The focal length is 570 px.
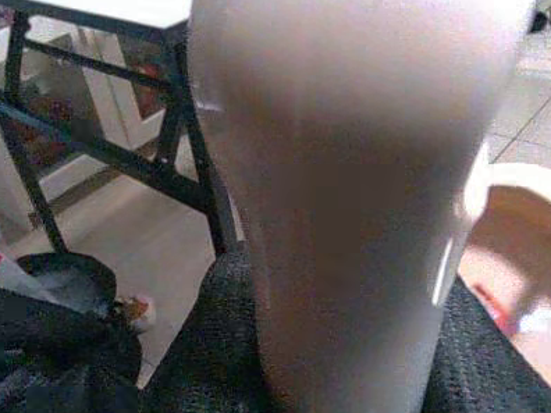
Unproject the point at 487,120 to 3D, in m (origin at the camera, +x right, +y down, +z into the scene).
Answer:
(0.024, -0.010, 0.065)

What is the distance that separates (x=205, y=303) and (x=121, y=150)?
725mm

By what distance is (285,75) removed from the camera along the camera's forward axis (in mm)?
61

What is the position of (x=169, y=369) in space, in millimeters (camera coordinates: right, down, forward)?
(-12, 19, 64)

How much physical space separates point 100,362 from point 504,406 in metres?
0.881

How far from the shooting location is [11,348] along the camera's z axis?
0.774 m

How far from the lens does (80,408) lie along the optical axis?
2.439 ft

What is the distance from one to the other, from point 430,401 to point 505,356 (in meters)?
0.010

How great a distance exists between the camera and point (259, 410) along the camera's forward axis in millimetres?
60

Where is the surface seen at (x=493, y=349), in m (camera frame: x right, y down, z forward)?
(0.025, 0.017, 0.065)

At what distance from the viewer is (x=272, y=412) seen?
63 millimetres

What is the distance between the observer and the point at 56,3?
53.2 centimetres

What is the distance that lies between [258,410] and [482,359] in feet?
0.085

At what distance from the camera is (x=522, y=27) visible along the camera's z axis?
6.6cm

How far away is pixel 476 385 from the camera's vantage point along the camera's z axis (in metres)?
0.060

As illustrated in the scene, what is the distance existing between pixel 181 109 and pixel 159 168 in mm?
136

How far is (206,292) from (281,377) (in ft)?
0.059

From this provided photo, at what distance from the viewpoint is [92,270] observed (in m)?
0.994
